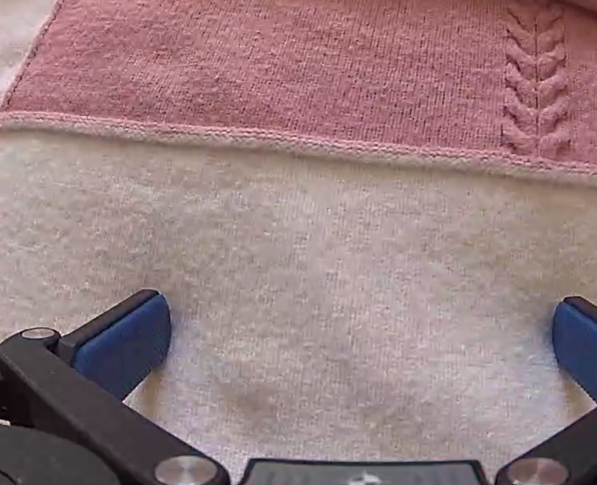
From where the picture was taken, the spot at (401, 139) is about 6.5 inches away.
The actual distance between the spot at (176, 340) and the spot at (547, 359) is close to 3.6 inches.
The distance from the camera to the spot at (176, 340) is 5.9 inches.
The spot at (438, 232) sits 6.0 inches from the camera.
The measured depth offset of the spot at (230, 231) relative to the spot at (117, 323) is 1.6 inches.
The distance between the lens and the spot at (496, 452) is 5.1 inches.
